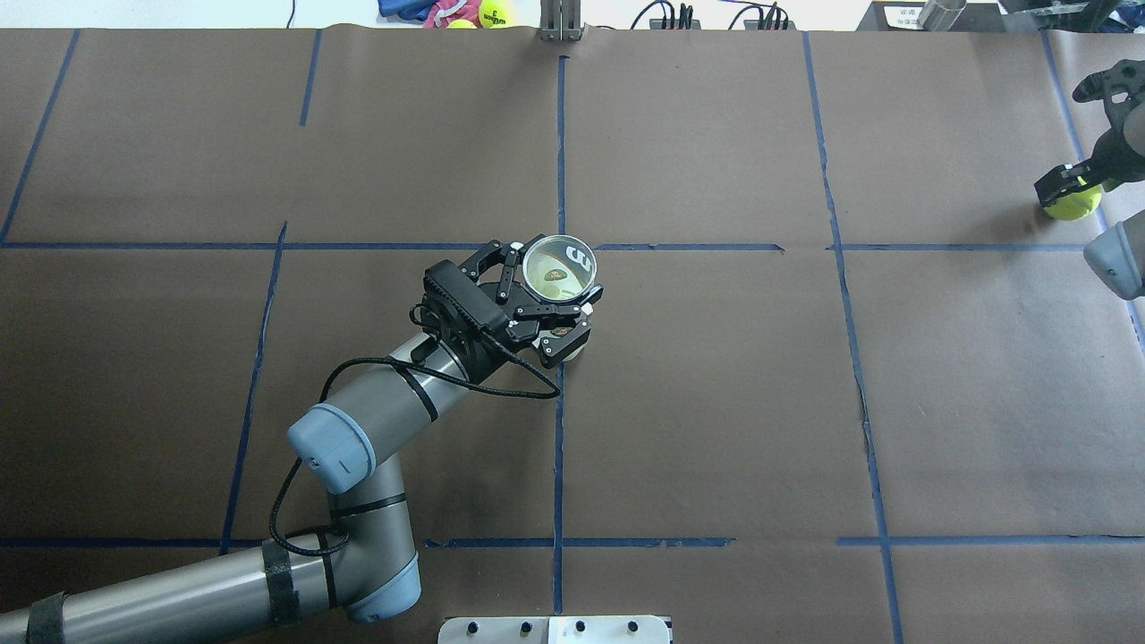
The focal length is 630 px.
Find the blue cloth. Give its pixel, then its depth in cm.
(419, 9), 116.8 cm
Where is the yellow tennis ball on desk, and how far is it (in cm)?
(493, 13), 112.3 cm
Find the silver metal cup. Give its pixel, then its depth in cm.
(937, 15), 107.5 cm
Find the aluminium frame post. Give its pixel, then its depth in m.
(560, 21), 0.994 m
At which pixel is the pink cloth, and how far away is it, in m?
(470, 12), 1.146 m
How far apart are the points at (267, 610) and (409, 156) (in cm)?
63.7
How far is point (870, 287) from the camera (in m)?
0.879
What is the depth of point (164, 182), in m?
0.931
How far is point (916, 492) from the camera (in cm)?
78.6
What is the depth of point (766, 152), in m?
0.959
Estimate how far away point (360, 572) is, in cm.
59.5
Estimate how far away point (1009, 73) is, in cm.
101.8
